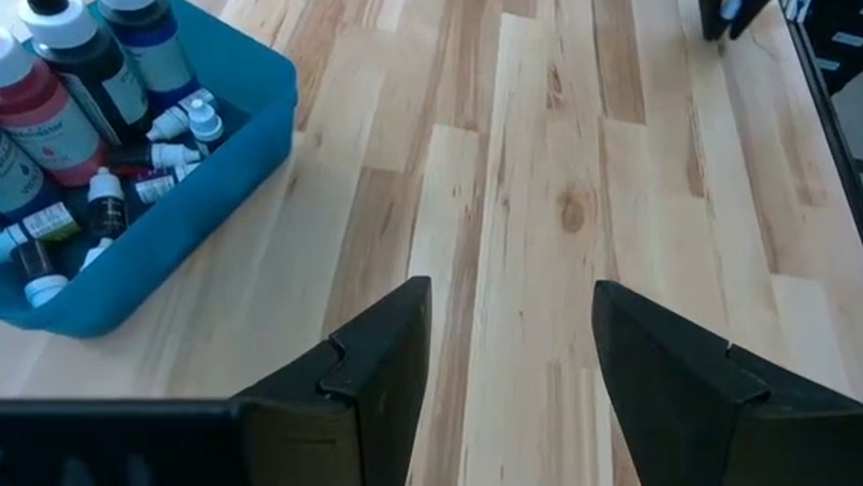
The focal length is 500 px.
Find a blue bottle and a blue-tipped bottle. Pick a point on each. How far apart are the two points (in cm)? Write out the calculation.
Blue bottle: pixel (20, 190), depth ≈ 25.8 cm
Blue-tipped bottle: pixel (135, 9), depth ≈ 26.9 cm
Difference across the image ≈ 11.3 cm
Depth difference = 26.9 - 25.8 = 1.1 cm
Total distance = √(difference across the image² + depth difference²) = √(11.3² + 1.1²) = 11.4 cm
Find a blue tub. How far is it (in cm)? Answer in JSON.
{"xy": [248, 74], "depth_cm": 31.5}
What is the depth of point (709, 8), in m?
0.472
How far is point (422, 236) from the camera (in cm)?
33.6
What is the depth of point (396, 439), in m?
0.072
